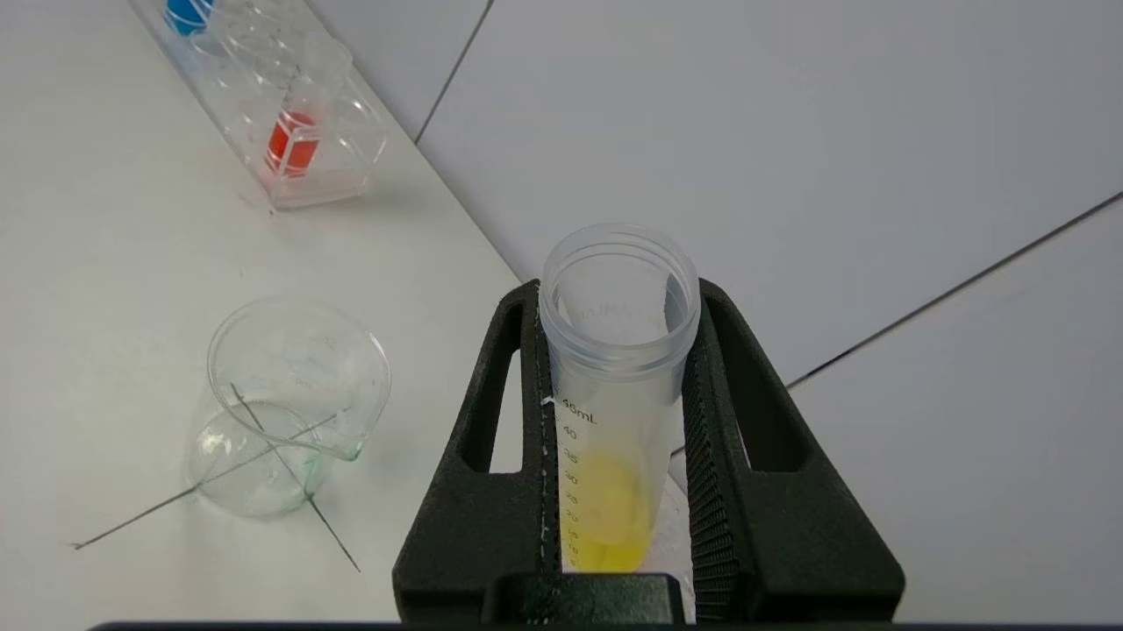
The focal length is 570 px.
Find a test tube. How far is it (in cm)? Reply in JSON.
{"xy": [321, 55], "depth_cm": 37.0}
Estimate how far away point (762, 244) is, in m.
0.41
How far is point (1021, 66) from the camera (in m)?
0.30
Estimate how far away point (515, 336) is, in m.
0.12
